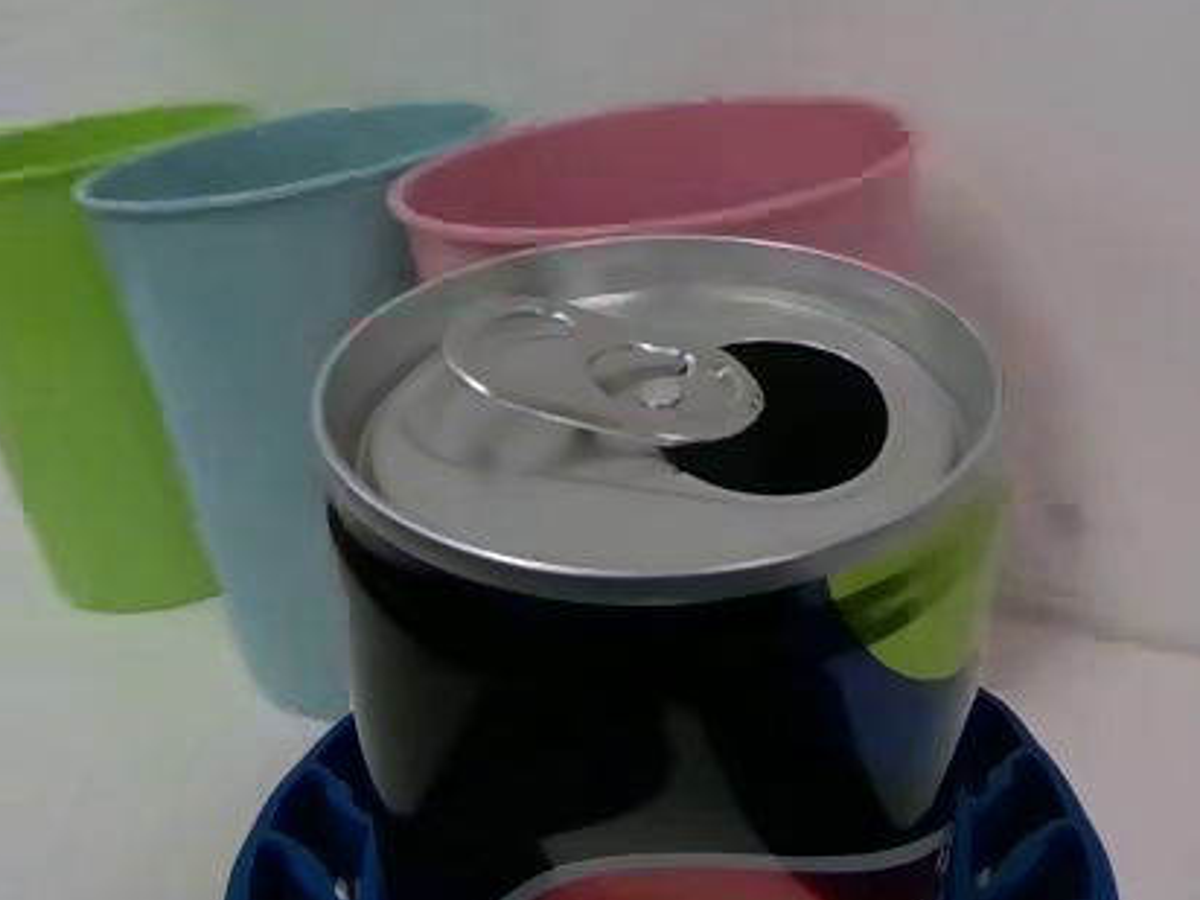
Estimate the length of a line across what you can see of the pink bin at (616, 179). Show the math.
Physical size ≈ 16.0 cm
Edges: (391, 190), (912, 184)
Apparent size = √((912 - 391)² + (190 - 184)²) = 521 px
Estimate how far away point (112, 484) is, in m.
0.529
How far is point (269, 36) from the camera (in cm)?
58.3
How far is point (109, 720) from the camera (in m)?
0.480
